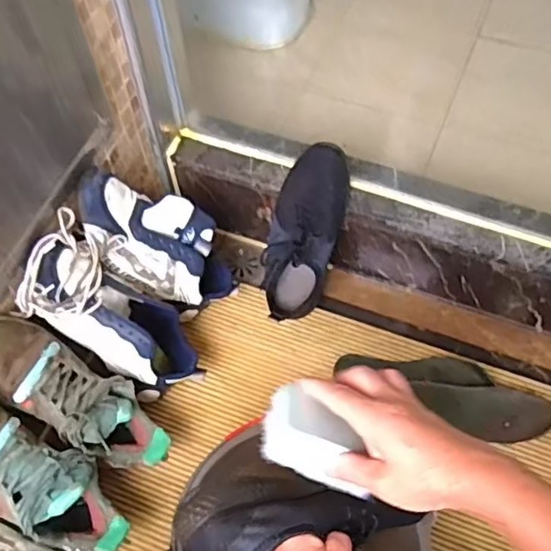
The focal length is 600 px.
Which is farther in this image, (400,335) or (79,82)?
(400,335)

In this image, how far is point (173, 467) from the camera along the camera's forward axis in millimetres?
838

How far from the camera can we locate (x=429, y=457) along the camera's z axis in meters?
0.409

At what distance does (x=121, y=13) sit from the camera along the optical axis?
808 mm

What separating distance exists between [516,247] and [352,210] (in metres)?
0.242

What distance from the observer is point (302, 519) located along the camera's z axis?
499mm

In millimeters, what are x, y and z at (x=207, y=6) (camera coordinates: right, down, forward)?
(-128, -490, 1210)

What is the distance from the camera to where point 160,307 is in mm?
821

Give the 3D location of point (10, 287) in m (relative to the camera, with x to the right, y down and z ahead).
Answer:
(-0.322, 0.020, 0.731)

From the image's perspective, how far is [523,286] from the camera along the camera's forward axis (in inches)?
34.95

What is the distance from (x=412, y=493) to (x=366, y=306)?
1.998 ft

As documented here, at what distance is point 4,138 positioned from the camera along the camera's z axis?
650mm

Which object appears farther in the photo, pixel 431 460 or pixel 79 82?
pixel 79 82

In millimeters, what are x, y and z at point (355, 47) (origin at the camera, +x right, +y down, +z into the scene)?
(173, -477, 1381)

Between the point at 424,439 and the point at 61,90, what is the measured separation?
1.850 ft

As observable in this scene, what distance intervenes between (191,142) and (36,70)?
339 millimetres

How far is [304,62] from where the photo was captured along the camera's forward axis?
134.1 centimetres

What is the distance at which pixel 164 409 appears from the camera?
0.872 m

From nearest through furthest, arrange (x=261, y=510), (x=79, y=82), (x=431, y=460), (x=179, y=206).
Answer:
(x=431, y=460) → (x=261, y=510) → (x=79, y=82) → (x=179, y=206)

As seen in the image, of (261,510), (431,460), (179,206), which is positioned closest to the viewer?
(431,460)

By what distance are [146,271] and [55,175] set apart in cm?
17.4

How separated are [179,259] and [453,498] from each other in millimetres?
547
